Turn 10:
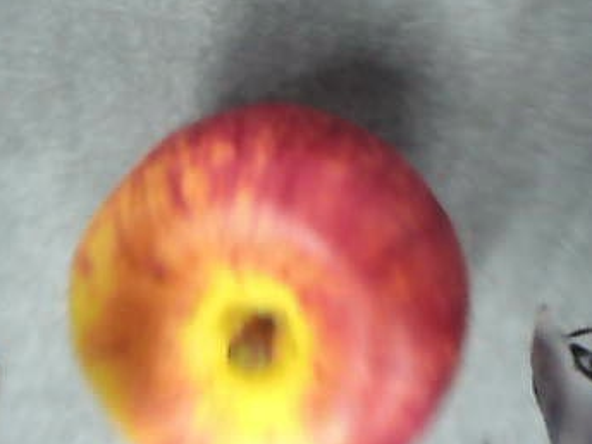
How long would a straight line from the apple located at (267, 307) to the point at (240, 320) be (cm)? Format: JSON {"estimate_cm": 0.5}
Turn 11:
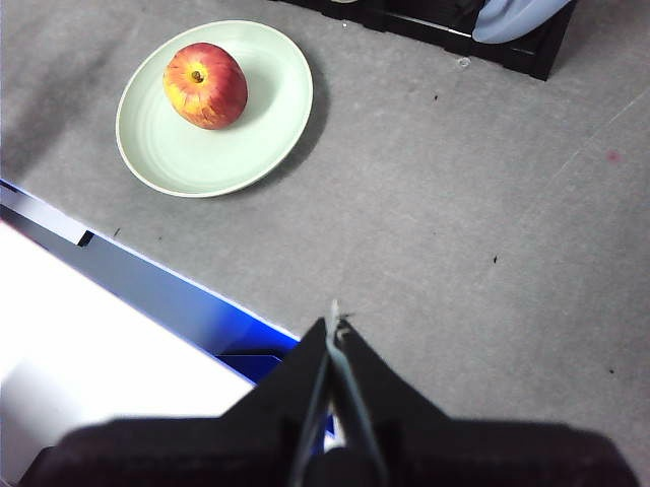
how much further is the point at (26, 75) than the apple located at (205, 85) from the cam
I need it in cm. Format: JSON {"estimate_cm": 13.1}
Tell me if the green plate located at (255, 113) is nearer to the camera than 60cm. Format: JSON {"estimate": true}
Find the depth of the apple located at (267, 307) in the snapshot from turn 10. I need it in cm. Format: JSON {"estimate_cm": 12.7}
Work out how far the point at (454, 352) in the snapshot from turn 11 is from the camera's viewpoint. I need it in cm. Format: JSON {"estimate_cm": 35.7}
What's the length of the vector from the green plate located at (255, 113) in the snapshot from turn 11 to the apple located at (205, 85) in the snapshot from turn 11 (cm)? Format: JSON {"estimate_cm": 6.6}
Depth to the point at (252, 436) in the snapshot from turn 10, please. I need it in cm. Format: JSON {"estimate_cm": 12.9}
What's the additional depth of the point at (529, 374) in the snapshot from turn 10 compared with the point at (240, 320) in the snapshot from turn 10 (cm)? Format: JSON {"estimate_cm": 5.5}
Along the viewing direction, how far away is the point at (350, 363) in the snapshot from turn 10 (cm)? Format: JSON {"estimate_cm": 12.4}
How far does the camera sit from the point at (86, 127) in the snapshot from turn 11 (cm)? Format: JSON {"estimate_cm": 49.4}
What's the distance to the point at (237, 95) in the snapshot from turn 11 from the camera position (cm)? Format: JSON {"estimate_cm": 42.1}
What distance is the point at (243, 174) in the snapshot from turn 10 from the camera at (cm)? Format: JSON {"estimate_cm": 12.3}
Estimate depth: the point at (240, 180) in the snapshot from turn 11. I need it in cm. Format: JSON {"estimate_cm": 42.9}
